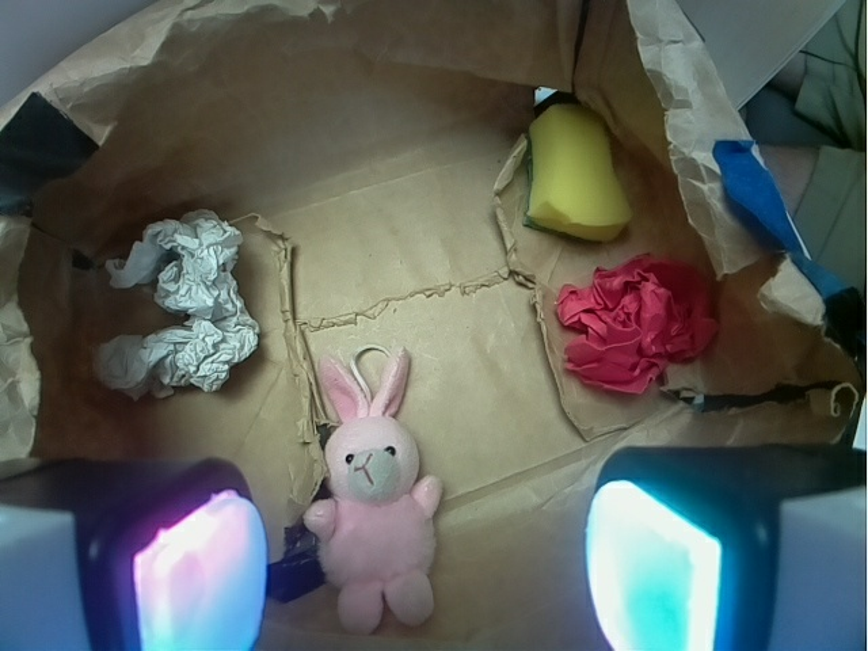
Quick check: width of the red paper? 5.5 cm or so.
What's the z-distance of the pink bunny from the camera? Somewhere near 16.4 cm.
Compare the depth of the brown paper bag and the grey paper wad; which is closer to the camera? The grey paper wad, it seems.
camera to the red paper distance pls Roughly 17.4 cm from the viewpoint.
